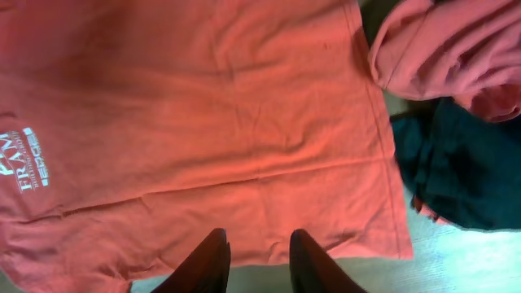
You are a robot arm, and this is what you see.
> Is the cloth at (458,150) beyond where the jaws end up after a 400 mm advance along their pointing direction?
No
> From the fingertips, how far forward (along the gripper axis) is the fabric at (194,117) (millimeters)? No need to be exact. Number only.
268
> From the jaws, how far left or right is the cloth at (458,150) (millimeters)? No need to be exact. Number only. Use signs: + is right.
203
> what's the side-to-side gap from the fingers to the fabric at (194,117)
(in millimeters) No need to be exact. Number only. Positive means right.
-88
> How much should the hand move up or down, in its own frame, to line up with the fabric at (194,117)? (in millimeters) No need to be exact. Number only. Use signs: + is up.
-43
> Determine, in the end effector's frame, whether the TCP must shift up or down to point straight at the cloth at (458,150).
down
